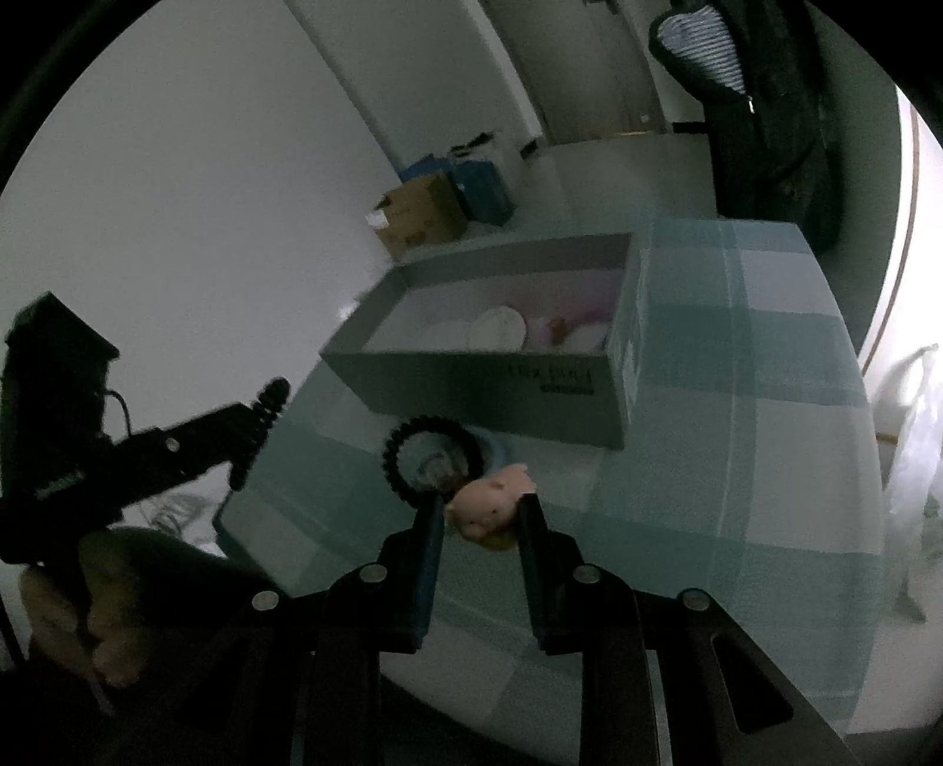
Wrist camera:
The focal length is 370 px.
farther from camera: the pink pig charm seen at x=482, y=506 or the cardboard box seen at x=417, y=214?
The cardboard box.
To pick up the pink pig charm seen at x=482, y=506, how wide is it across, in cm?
Close to 1.8 cm.
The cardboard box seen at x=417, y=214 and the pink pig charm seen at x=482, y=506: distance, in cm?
About 107.2 cm.
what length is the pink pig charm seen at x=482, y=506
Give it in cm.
Roughly 3.1 cm at its longest.
